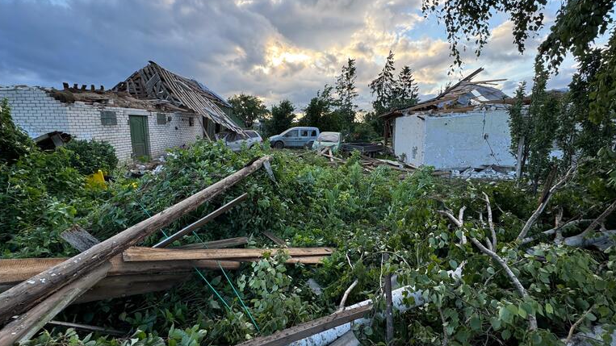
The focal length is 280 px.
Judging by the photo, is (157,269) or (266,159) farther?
(266,159)

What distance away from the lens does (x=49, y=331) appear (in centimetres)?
184

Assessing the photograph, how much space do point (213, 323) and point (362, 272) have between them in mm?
1319

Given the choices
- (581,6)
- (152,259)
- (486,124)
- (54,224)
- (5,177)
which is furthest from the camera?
(486,124)

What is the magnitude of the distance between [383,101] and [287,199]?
33743 millimetres

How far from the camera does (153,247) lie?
271cm

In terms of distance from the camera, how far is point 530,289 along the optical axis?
1731 millimetres

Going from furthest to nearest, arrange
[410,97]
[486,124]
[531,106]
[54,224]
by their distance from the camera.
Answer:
[410,97], [486,124], [531,106], [54,224]

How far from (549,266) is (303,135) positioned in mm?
18555

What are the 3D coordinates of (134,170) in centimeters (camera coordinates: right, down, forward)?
(-563, -9, 913)

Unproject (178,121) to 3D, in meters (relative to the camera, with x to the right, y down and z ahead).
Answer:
(-6.90, -2.79, 14.95)

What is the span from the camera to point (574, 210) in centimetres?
309

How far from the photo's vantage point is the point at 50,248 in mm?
2768

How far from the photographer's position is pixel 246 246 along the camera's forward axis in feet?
10.8

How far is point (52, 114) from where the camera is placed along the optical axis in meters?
8.94

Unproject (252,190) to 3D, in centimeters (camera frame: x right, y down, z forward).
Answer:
(-76, 24, 381)

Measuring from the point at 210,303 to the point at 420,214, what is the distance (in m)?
2.14

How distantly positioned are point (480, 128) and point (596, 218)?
890 cm

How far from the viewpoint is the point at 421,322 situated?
198 cm

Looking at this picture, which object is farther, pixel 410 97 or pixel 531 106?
pixel 410 97

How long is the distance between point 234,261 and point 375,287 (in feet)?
4.54

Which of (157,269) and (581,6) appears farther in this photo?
(157,269)

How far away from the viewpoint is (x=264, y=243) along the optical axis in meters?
3.46
